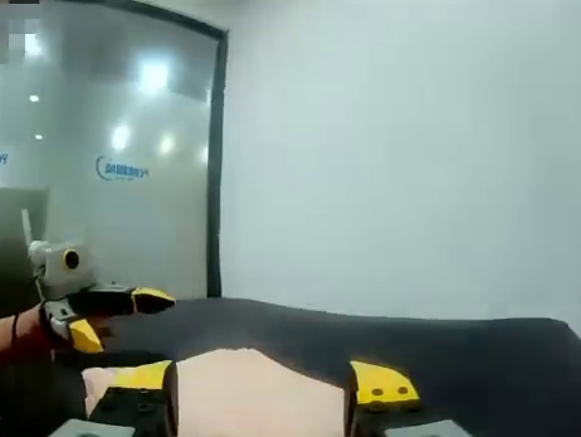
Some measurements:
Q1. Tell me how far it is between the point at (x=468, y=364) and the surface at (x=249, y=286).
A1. Roughly 0.890 m

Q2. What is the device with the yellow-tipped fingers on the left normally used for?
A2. It is normally used for gripping and picking things up.

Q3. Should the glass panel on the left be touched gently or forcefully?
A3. Gently

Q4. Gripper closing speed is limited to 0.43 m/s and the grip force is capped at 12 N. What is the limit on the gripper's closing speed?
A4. The gripper's closing speed is limited to 0.43 m/s.

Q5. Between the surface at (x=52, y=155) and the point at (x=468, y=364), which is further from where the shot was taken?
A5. The surface at (x=52, y=155)

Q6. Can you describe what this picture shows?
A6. A gripper with yellow-tipped fingers is in front of a dark surface and a pale wall, with another yellow-tipped gripper by a hand or wrist and a glass panel with blue lettering on the left.

